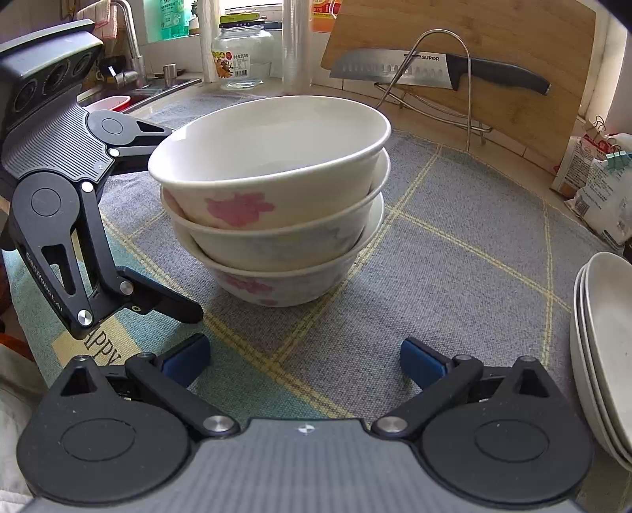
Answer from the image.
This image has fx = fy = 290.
Q: Compared with the surface at (494, 151), is the surface at (286, 221) farther from the camera? (Y/N)
A: N
Q: Compared with the surface at (359, 282), is the surface at (531, 233) farther from the camera? (Y/N)
A: Y
Q: Compared with the surface at (256, 147), is the surface at (255, 222) farther from the camera? (Y/N)
A: N
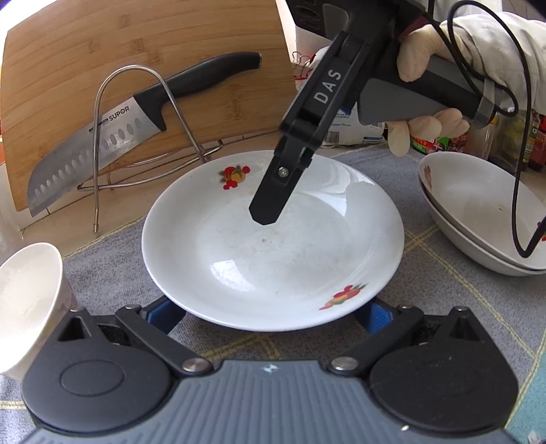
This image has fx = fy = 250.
Q: Compared with the bamboo cutting board seen at (136, 51), is the surface at (330, 297) farther from the camera? (Y/N)
A: N
Q: Compared with the surface at (101, 144), is the surface at (479, 291) farther from the camera? (Y/N)
A: N
Q: Compared with the surface at (458, 164), is the white plate seen at (273, 259) farther from the camera? (Y/N)
A: N
